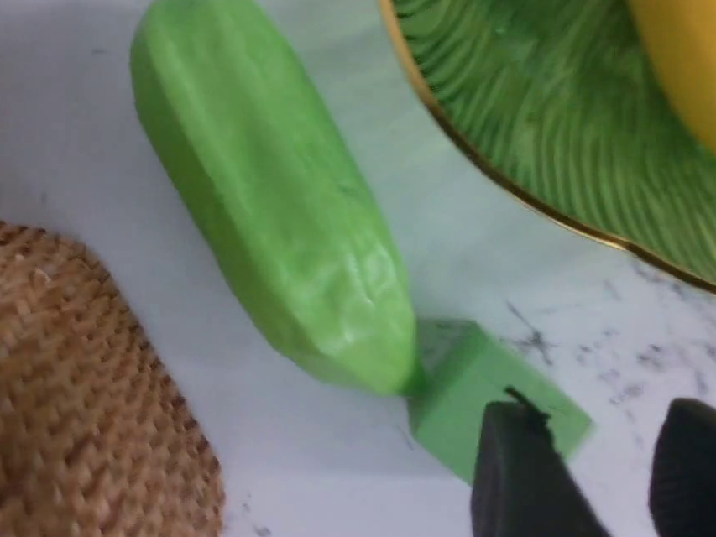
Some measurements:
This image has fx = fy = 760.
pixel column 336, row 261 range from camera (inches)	7.6
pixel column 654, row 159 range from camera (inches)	9.1
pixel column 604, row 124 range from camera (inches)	9.2
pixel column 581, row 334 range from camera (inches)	9.6
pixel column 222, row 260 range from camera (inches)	8.2
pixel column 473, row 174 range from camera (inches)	9.6
